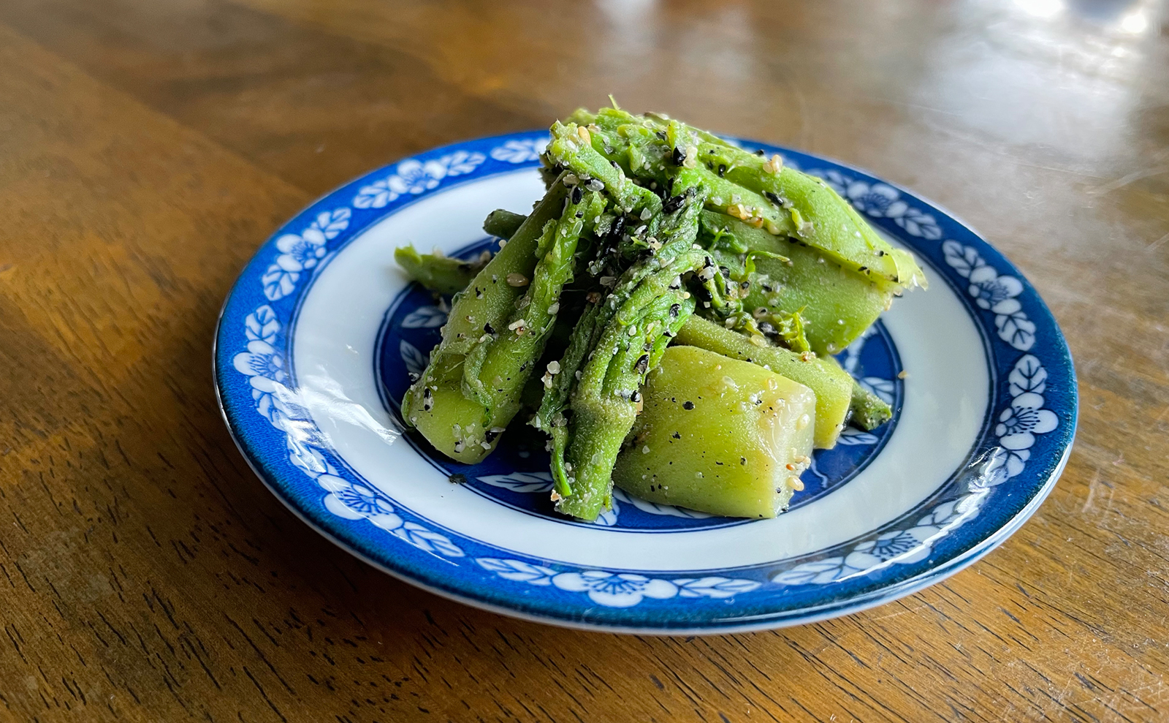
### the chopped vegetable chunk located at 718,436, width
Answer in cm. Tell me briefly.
Close to 3.1cm.

